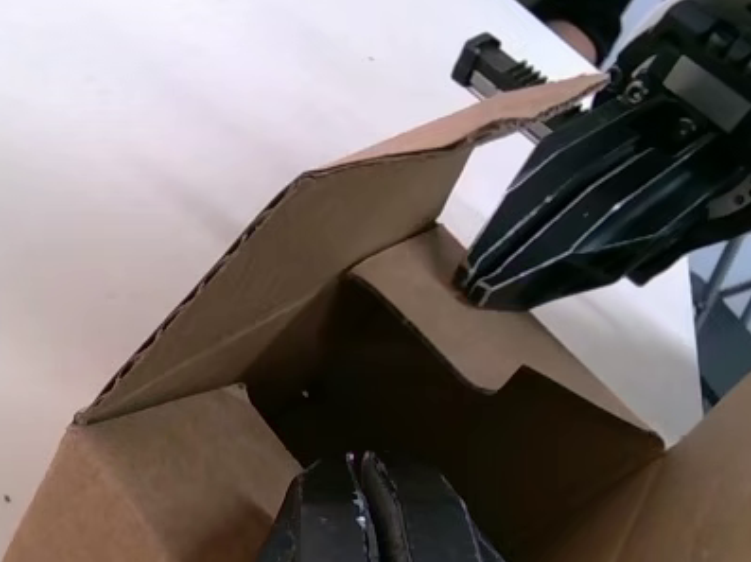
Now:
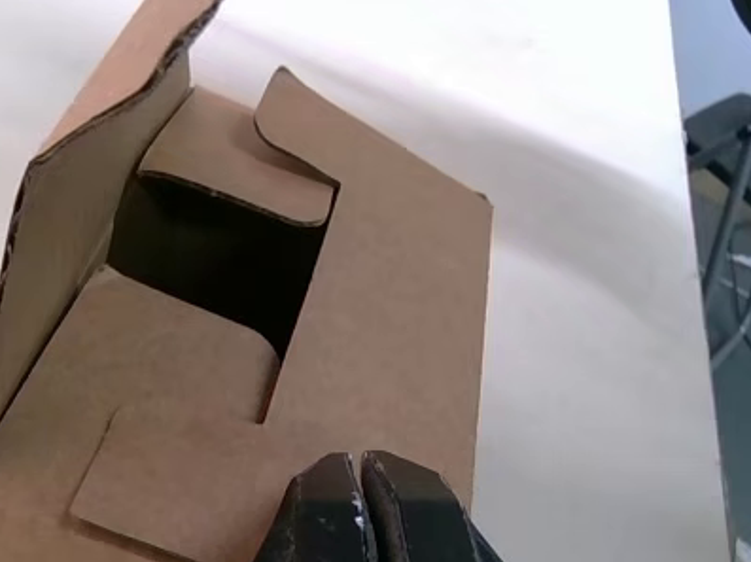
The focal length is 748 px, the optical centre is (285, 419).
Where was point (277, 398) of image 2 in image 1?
hidden
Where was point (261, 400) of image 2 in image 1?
hidden
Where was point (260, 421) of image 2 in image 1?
hidden
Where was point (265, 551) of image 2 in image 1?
on the gripper
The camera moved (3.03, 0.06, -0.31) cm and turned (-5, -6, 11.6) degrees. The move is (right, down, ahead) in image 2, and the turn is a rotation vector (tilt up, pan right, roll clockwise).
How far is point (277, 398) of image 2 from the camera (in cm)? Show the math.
Match in image 1: hidden, so can't triangulate
Estimated depth ~ 10.8 cm
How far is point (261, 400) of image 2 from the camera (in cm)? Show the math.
Match in image 1: hidden, so can't triangulate
Estimated depth ~ 10.8 cm
